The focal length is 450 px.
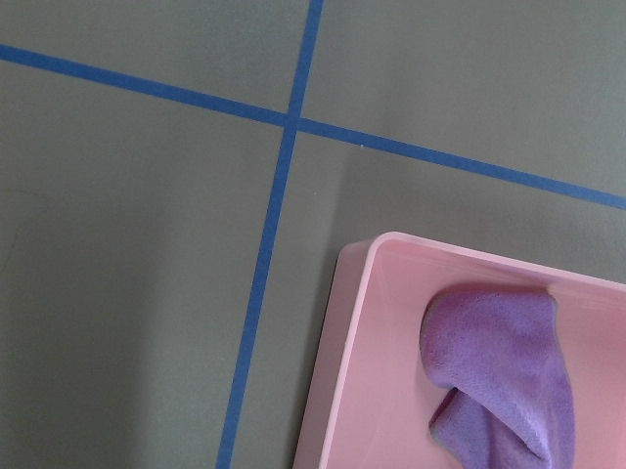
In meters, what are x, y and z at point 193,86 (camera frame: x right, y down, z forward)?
(-0.088, -0.106, 0.327)

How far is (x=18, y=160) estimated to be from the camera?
1.009 ft

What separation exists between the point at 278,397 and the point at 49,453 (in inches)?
6.42

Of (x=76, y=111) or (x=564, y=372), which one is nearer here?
(x=76, y=111)

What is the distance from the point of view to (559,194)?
1.257ft

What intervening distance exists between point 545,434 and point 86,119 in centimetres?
39.2

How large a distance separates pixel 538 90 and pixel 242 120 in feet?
0.811

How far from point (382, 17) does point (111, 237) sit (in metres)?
0.263

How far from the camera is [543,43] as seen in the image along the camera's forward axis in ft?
1.239

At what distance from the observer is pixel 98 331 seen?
319 millimetres

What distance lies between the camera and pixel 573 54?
0.383 m

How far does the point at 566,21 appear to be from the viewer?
38.1 centimetres

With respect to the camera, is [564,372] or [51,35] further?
[564,372]

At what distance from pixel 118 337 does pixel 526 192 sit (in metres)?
0.339

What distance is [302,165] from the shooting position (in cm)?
34.3

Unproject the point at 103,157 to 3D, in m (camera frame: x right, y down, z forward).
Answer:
(-0.148, -0.053, 0.317)

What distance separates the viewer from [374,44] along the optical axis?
35.1 centimetres

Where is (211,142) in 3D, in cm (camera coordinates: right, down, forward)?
(-7.5, -6.6, 33.0)

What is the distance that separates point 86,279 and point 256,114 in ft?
0.555

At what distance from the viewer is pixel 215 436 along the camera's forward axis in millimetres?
334
